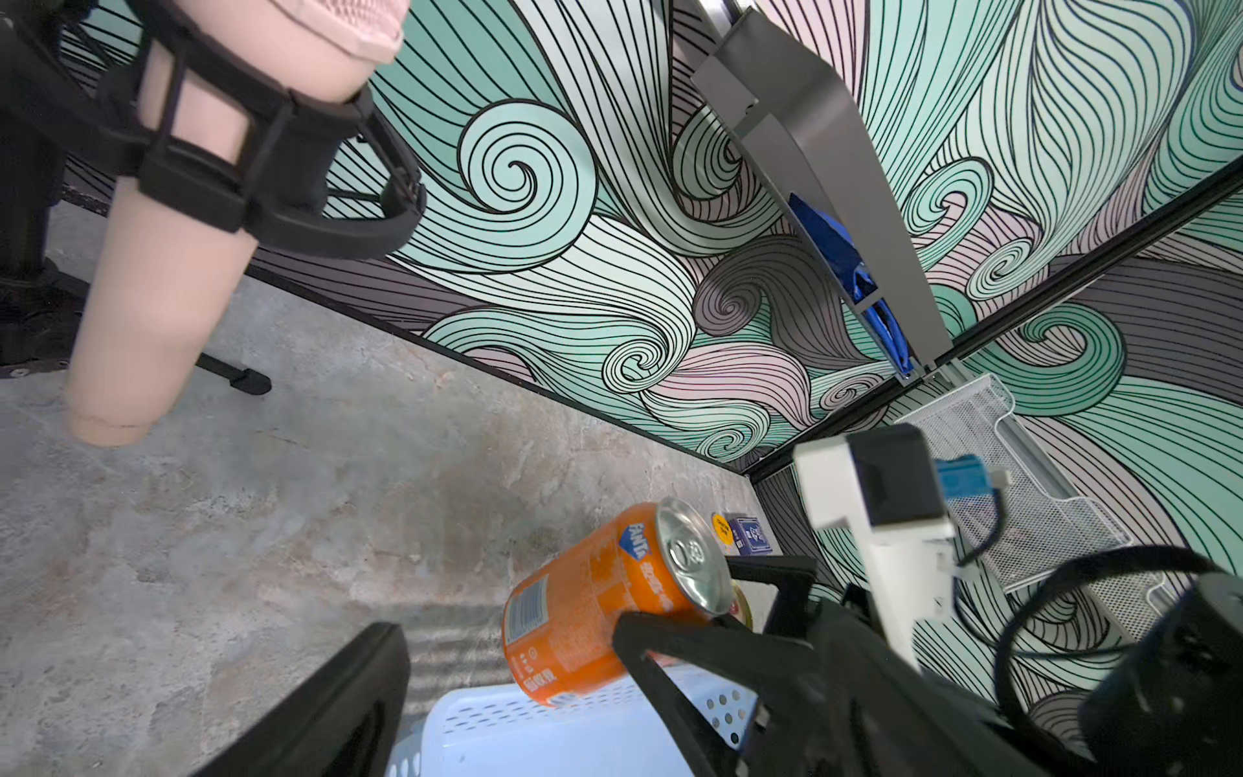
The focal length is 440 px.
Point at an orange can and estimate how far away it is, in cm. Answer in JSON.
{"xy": [590, 604], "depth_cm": 20.4}
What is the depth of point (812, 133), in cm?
26.2
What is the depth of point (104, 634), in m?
0.203
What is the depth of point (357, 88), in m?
0.122
